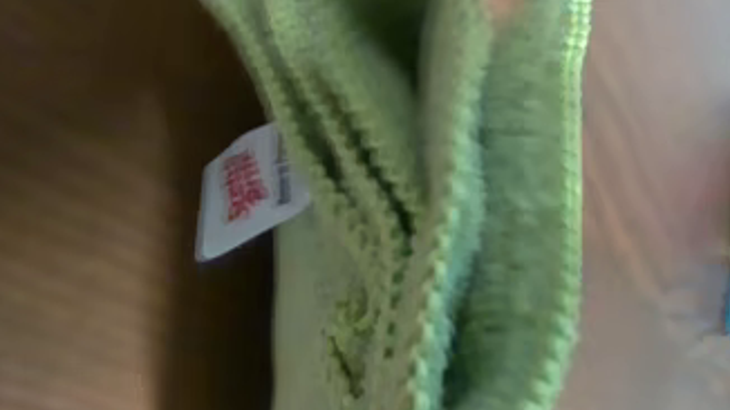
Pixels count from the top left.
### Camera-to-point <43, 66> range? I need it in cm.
~12.8 cm

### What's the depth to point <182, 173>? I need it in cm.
~15.5 cm

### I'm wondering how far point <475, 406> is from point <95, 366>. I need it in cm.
~9.7 cm

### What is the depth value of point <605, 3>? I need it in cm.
~30.1 cm

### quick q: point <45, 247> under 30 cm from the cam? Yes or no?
yes

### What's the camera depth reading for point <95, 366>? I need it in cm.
~15.0 cm

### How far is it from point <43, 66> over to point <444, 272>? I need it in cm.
~8.5 cm

